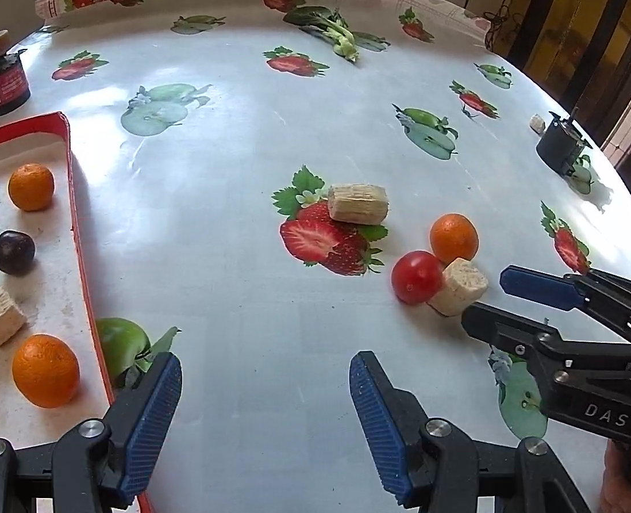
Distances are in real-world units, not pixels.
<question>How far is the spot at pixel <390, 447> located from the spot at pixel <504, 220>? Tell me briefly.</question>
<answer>About 10.9 inches, straight-line.</answer>
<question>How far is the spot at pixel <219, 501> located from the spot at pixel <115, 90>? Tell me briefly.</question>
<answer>About 14.3 inches, straight-line.</answer>
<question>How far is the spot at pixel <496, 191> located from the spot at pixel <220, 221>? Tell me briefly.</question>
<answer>About 10.4 inches, straight-line.</answer>
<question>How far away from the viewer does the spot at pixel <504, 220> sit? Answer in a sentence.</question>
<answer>The spot at pixel <504, 220> sits about 11.5 inches away.</answer>
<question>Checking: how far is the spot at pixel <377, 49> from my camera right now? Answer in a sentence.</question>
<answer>That's 18.6 inches.</answer>
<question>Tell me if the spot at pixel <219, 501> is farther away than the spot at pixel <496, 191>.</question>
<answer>nope</answer>
